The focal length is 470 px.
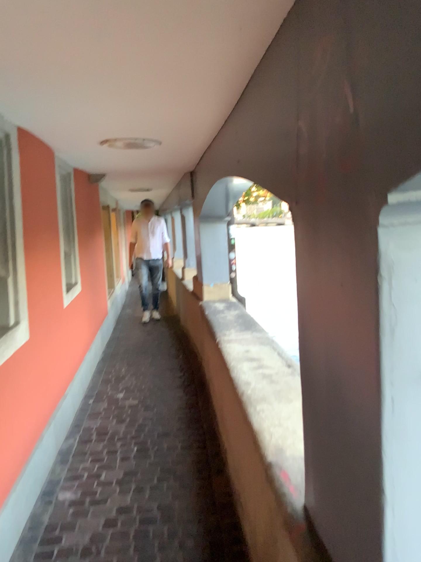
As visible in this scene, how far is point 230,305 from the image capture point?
4188 millimetres

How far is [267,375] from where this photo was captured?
238 cm

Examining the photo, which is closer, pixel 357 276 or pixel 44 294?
pixel 357 276

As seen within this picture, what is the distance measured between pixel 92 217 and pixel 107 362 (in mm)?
1478

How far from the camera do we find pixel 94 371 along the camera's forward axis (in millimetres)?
4480

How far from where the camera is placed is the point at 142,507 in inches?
93.6

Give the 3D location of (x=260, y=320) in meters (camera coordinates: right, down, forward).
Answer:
(0.39, 0.34, 3.49)

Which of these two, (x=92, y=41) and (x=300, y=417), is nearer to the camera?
(x=92, y=41)

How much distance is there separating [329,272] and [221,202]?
3.22 m

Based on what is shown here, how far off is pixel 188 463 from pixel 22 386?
1.10 metres

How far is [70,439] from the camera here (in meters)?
3.14

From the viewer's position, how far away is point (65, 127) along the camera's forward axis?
2.65m

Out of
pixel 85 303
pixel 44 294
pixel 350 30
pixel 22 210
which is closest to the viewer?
pixel 350 30

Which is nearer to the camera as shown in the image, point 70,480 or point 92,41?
point 92,41

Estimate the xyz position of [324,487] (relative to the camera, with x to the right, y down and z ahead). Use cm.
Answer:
(28, 52, 114)

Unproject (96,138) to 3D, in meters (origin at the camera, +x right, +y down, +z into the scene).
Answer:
(-0.73, -0.88, 2.99)

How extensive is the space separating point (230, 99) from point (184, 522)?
1.99 m

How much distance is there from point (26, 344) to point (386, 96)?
2214mm

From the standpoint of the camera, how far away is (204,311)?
4.25 m

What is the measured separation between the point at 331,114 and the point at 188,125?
5.90ft

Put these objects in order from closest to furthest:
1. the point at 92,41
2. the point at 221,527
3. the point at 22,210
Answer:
the point at 92,41
the point at 221,527
the point at 22,210

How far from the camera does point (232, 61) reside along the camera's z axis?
5.15ft

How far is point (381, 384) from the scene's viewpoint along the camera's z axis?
84 centimetres
